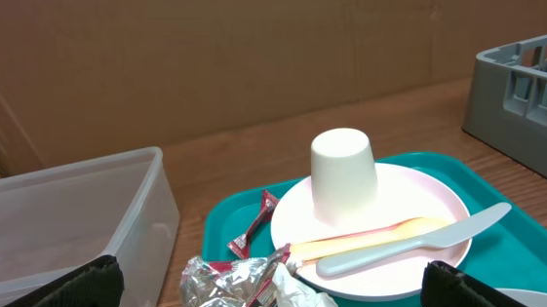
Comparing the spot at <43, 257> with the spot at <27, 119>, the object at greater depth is the spot at <27, 119>.
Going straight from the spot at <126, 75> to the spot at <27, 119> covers 21 centimeters.
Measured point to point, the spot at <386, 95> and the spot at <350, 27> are 15 centimeters apart.
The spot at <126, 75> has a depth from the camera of 55 centimeters.
